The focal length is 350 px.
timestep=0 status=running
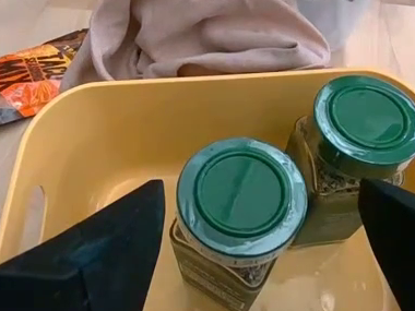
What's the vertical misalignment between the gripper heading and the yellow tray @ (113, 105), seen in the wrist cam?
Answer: 6 mm up
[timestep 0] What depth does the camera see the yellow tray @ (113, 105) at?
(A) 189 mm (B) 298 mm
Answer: (A)
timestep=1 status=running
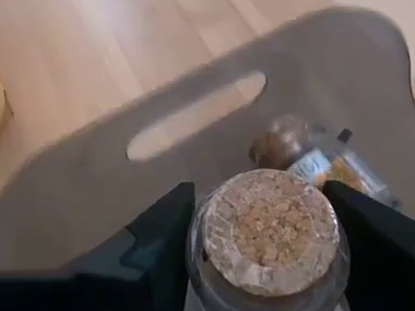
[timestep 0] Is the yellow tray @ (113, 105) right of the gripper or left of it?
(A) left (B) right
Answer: (A)
